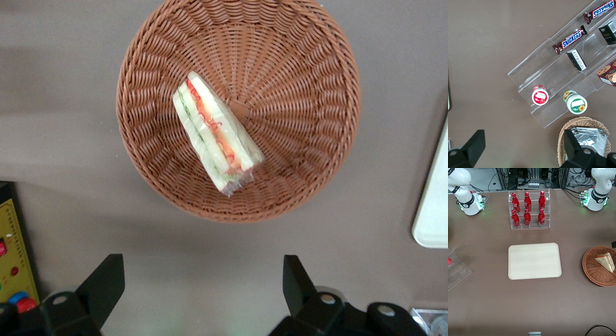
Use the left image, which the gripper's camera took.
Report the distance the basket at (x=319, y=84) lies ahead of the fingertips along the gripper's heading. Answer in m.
Roughly 0.208 metres ahead of the tips.
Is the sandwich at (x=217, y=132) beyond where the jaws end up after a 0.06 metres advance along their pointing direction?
yes
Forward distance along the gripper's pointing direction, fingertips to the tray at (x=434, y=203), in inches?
About 10.0 inches.
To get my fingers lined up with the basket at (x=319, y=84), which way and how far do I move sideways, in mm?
It comes to 134 millimetres right.
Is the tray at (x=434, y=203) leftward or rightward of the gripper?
Right.
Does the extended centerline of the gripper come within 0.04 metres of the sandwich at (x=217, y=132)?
no
